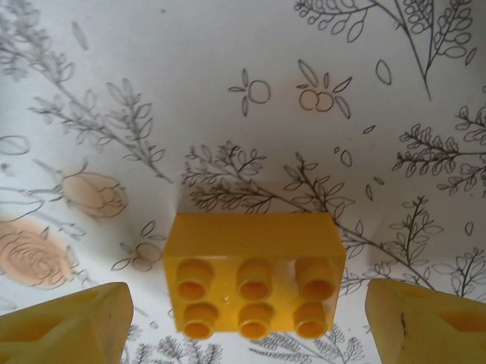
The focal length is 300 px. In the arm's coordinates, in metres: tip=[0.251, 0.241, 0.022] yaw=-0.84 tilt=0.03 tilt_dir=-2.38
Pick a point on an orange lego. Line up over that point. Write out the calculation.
Orange lego: pixel (254, 276)
Where the gripper would land: (249, 294)
Offset right in the picture: about 0.001 m
Offset up in the picture: about 0.019 m
Picture right, in the arm's axes = (cos(yaw), sin(yaw)) = (cos(-0.84), sin(-0.84)) = (0.667, -0.745)
Picture up, in the arm's axes = (-sin(yaw), cos(yaw)) = (0.745, 0.667)
Move = offset right * picture right + offset up * picture up = 0.001 * (0.667, -0.745) + 0.019 * (0.745, 0.667) = (0.015, 0.012) m
Goal = tip + move = (0.251, 0.241) + (0.015, 0.012) = (0.266, 0.253) m
Length of the move = sqrt(0.015^2 + 0.012^2) = 0.019 m
Lined up before moving (within 0.02 m)? 0.019 < 0.02, so yes
